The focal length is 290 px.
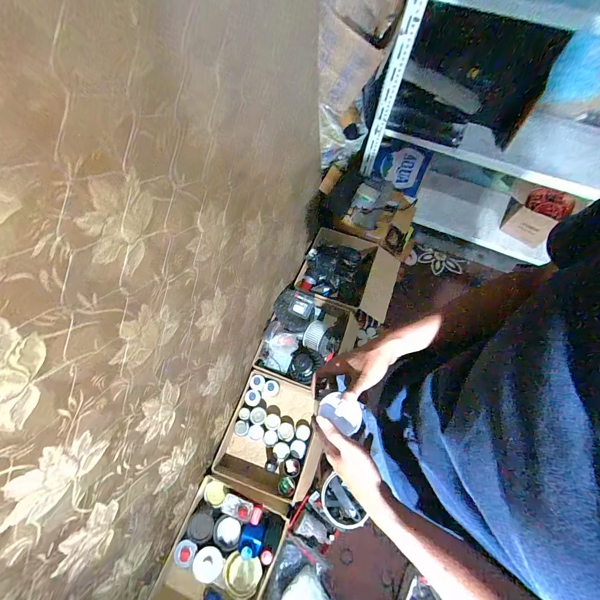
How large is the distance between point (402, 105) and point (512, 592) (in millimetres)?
1432

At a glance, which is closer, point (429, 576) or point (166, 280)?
point (429, 576)

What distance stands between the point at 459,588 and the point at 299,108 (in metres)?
1.458

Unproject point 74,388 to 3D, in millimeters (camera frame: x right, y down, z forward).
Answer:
(-413, 162, 539)

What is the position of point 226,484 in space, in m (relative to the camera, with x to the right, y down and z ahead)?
(-0.275, 0.690, 1.103)

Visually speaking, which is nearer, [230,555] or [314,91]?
[230,555]

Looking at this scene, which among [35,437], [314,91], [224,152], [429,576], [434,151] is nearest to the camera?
[429,576]

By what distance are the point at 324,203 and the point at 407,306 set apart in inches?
27.34

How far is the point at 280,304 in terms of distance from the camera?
4.530 feet

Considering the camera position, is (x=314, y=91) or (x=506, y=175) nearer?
(x=314, y=91)

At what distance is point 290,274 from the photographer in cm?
143.8

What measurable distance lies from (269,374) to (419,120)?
1.275m

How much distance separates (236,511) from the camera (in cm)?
105.7

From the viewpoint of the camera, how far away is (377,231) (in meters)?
1.534

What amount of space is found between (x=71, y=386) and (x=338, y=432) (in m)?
0.482

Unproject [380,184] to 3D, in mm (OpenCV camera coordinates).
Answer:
(436, -629, 1598)

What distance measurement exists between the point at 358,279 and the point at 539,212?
0.918 m

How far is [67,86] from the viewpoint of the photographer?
1.227ft

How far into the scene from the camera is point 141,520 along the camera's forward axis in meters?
0.846

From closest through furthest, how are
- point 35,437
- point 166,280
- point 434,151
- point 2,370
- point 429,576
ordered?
point 429,576, point 2,370, point 35,437, point 166,280, point 434,151

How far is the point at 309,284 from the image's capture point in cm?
152.7

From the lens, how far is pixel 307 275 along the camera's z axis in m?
1.524

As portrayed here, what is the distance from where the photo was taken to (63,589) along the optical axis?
649mm
